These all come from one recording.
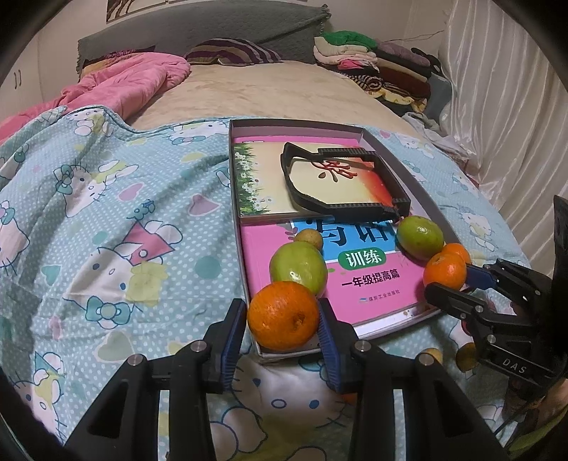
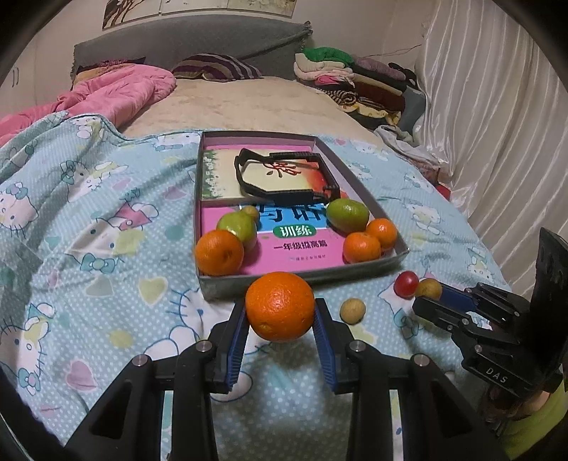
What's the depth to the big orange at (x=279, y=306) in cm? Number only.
10.3
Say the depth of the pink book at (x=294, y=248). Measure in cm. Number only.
23.1
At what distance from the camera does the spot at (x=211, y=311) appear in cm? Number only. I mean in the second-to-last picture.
13.9
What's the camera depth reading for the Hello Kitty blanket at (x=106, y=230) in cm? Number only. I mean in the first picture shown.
16.1
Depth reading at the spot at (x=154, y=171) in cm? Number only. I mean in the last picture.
25.1
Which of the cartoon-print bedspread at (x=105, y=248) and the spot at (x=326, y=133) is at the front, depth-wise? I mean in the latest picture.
cartoon-print bedspread at (x=105, y=248)
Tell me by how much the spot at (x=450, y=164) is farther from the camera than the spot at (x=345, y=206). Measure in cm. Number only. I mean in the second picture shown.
92.2
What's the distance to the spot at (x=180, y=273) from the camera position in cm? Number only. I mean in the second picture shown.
18.0
